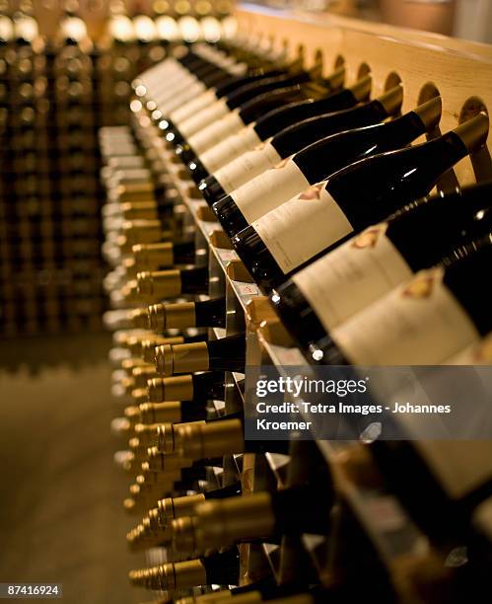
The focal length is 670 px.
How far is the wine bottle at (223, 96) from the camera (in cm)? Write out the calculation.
Edge pixels: (168, 120), (282, 67)
Real span ~ 23.5 cm
Apparent span = sqrt((282 - 168)**2 + (120 - 67)**2) = 126 px
Depth = focal length * real span / apparent span = 670 * 23.5 / 126 = 125.0 cm
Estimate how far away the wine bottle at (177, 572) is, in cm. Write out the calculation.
Edge pixels: (131, 583), (239, 559)
Real span ~ 13.1 cm
Apparent span = sqrt((239 - 131)**2 + (583 - 559)**2) = 111 px
Depth = focal length * real span / apparent span = 670 * 13.1 / 111 = 79.1 cm
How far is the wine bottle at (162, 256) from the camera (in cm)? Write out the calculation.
Edge pixels: (131, 258), (194, 252)
Real span ~ 9.8 cm
Apparent span = sqrt((194 - 131)**2 + (258 - 252)**2) = 63 px
Depth = focal length * real span / apparent span = 670 * 9.8 / 63 = 104.2 cm
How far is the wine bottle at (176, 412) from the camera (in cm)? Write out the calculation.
Edge pixels: (138, 413), (206, 412)
Real span ~ 8.0 cm
Apparent span = sqrt((206 - 138)**2 + (413 - 412)**2) = 68 px
Depth = focal length * real span / apparent span = 670 * 8.0 / 68 = 78.8 cm
